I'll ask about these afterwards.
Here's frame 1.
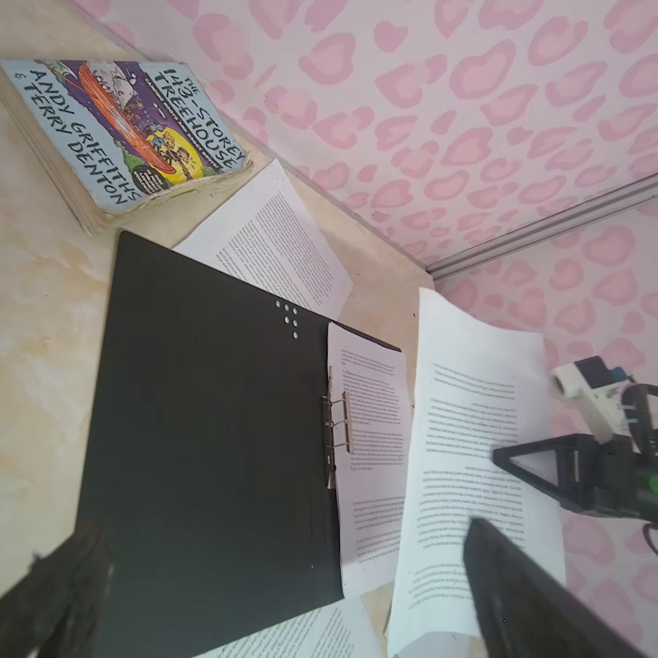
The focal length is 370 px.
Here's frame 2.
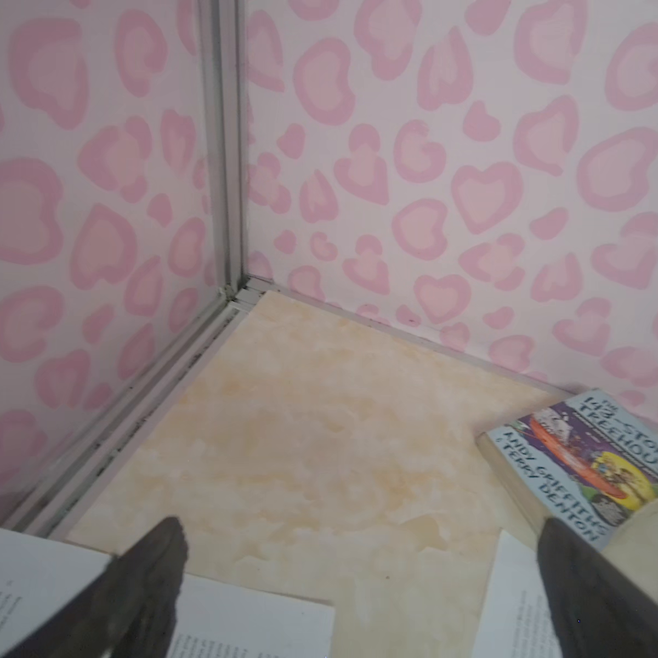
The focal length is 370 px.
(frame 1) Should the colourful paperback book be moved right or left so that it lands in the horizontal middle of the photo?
right
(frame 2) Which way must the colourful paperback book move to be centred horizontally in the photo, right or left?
left
